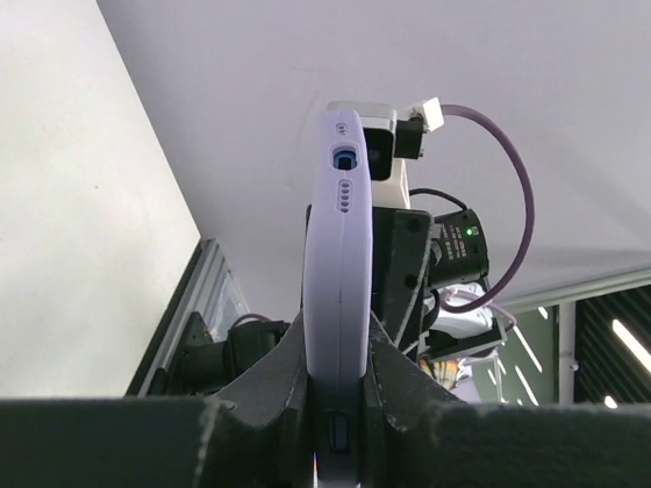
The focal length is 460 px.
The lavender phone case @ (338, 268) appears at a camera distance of 8.6 cm.
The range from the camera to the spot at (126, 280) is 54.3 cm.
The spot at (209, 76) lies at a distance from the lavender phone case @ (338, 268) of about 72.0 cm.
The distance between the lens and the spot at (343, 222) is 8.9 cm.
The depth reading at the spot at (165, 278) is 64.5 cm.
